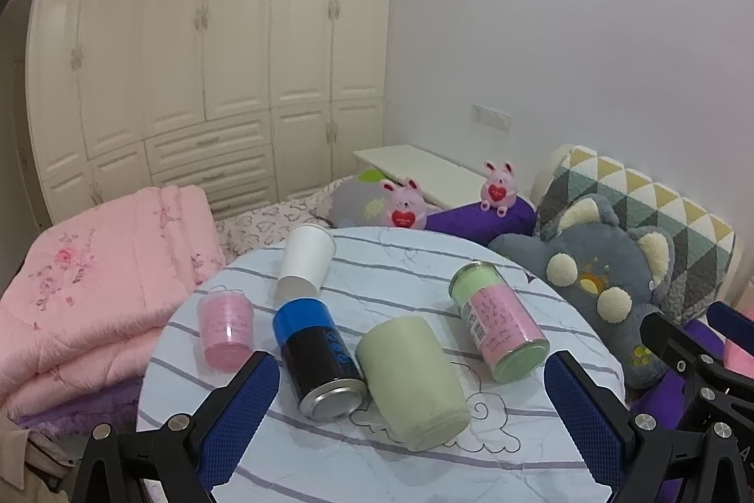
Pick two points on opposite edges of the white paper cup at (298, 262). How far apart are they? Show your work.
True size: about 5.9 cm
Edge pixels: (282, 257), (326, 272)
Size in pixels = sqrt((326 - 282)^2 + (272 - 257)^2) = 46 px
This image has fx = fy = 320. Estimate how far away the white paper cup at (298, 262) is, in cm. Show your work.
Distance = focal length * true size / size in pixels = 320 * 5.9 / 46 = 41.0 cm
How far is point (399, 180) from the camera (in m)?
1.45
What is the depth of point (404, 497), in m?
0.21
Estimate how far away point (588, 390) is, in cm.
8.0
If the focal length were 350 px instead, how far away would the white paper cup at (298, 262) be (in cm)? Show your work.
Distance = focal length * true size / size in pixels = 350 * 5.9 / 46 = 44.9 cm
